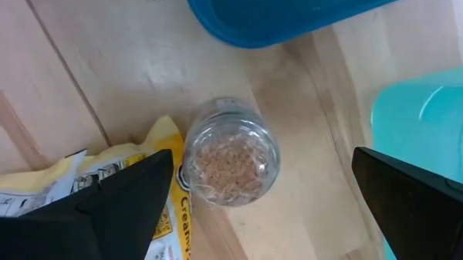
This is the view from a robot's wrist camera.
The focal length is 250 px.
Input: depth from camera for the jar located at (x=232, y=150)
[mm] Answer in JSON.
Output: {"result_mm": 92}
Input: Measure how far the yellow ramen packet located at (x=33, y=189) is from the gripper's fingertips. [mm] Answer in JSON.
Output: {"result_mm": 114}
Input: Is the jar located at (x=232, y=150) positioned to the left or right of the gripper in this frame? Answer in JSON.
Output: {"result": "left"}
